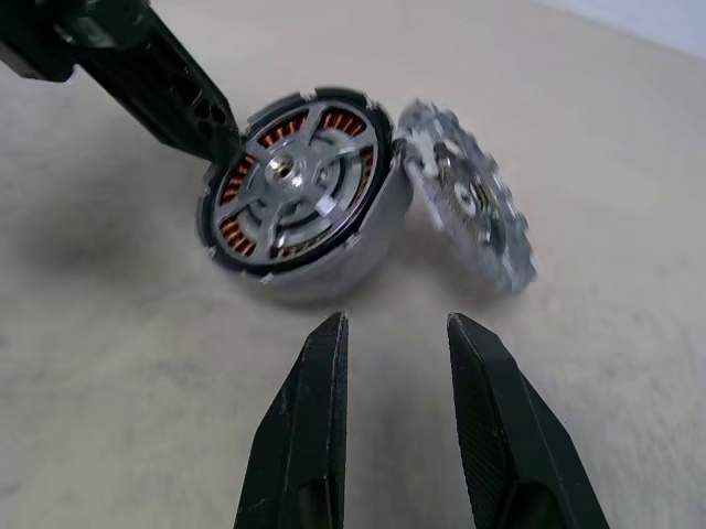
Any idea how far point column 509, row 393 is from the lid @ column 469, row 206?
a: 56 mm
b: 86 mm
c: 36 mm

b

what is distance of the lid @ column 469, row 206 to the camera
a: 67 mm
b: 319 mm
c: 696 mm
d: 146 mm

d

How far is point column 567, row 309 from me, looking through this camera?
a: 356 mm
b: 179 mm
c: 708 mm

b

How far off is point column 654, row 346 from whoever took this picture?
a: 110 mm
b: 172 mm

b

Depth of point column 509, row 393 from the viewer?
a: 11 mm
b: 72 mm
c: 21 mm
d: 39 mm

b

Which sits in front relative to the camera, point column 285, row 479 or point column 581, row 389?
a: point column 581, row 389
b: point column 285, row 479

b

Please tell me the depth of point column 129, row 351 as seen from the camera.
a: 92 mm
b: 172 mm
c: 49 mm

b

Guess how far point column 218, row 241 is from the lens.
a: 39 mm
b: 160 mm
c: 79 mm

b

